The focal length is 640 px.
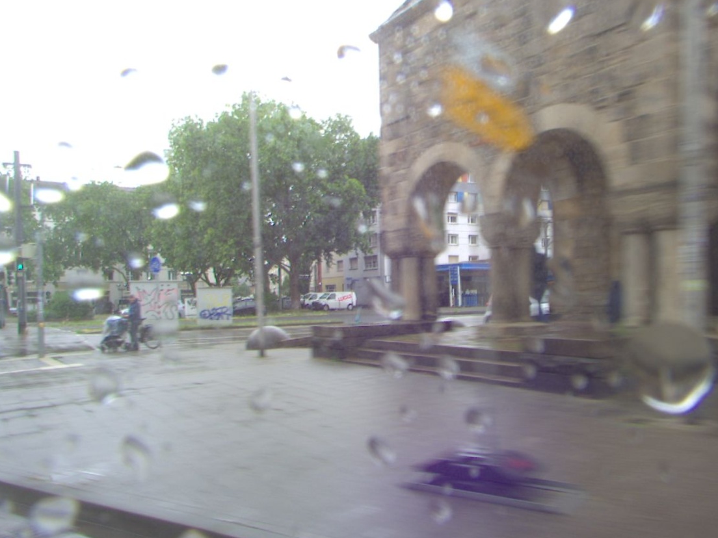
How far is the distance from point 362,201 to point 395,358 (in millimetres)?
46030

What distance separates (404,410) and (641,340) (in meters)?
3.65

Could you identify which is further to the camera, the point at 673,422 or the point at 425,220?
the point at 425,220

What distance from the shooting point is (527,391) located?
7894 millimetres

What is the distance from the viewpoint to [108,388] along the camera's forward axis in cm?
1021

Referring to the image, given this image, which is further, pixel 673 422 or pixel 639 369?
pixel 639 369

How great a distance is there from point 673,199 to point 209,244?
5527 centimetres

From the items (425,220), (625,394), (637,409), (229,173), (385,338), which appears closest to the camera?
(637,409)

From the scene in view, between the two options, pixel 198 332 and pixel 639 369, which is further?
pixel 198 332

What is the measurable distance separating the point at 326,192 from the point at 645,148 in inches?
1990

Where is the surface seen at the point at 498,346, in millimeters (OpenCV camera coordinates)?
(2284, 1224, 10284)

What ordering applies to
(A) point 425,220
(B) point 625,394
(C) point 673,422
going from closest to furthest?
(C) point 673,422 < (B) point 625,394 < (A) point 425,220

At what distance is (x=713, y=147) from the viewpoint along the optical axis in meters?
8.46

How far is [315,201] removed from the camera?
56.6m

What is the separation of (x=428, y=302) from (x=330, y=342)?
245 centimetres

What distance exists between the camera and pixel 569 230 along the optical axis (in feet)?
53.7

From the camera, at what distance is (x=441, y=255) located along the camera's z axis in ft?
44.8

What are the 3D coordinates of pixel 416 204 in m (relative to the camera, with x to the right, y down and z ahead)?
(1.21, -1.28, 13.25)

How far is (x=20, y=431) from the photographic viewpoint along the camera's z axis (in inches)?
283

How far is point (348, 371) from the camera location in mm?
10764

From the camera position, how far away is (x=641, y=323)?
28.1 feet

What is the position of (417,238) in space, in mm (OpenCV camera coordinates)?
(1218, -593, 13247)

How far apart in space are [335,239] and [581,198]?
188 ft
